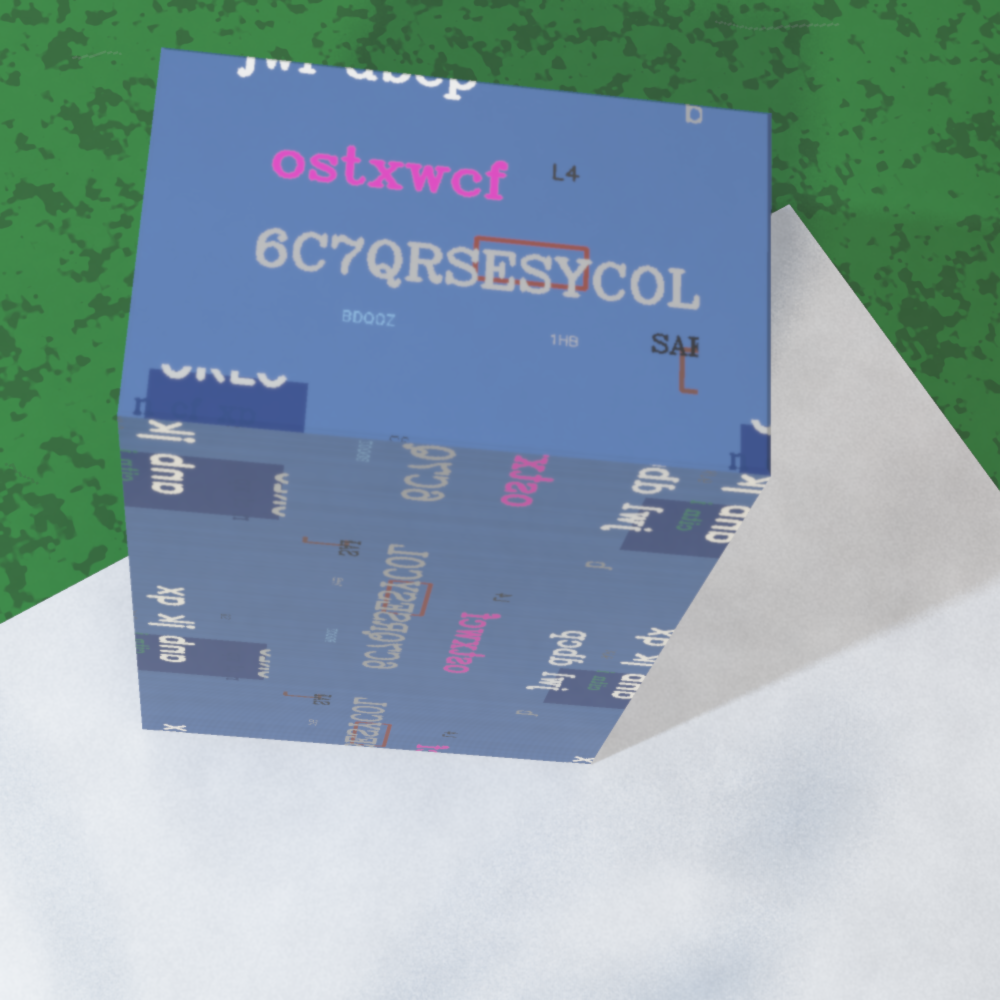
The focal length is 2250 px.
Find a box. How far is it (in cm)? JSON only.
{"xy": [433, 400], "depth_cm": 32.2}
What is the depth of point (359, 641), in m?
0.404
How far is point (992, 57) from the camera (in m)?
0.554
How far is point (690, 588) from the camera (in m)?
0.370
